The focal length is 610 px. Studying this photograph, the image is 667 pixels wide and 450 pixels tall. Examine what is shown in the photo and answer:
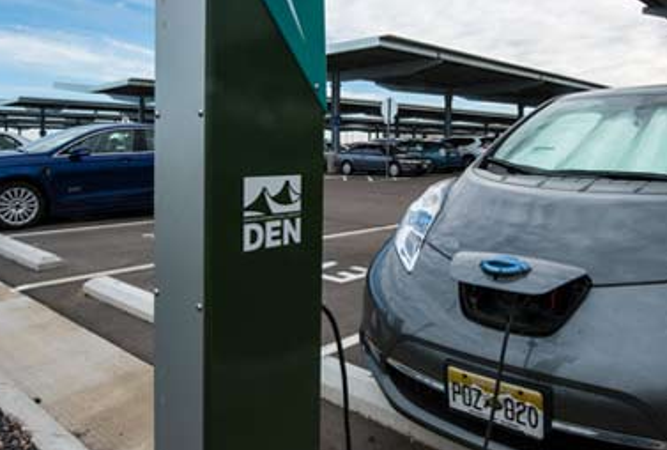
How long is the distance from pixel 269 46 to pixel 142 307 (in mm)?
3096

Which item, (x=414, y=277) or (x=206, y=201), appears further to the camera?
(x=414, y=277)

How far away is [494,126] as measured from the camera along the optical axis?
174ft

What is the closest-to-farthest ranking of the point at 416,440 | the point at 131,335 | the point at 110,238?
the point at 416,440 < the point at 131,335 < the point at 110,238

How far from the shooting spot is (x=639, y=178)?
7.23 feet

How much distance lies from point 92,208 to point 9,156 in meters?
1.10

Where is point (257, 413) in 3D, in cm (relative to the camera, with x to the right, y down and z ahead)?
(-13, 34, 115)

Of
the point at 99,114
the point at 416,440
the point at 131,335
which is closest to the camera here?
the point at 416,440

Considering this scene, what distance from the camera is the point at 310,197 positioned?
4.13 ft

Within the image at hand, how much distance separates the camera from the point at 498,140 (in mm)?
2940

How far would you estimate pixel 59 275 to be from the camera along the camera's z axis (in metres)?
5.08

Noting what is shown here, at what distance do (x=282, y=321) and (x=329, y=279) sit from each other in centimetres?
371

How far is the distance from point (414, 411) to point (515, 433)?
13.0 inches

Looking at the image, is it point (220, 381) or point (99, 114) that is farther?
point (99, 114)

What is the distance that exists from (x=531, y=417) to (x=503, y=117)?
5165cm

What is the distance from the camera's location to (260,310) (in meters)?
1.13

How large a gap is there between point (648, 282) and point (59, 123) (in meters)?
57.4

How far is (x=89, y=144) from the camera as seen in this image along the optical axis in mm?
7931

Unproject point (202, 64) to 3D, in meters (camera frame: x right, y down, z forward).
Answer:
(-0.21, -0.26, 0.97)

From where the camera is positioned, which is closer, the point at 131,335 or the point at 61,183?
the point at 131,335

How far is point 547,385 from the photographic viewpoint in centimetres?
161

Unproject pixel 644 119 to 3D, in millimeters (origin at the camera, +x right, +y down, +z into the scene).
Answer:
(1417, -479, 2618)

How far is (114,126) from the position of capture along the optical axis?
813cm
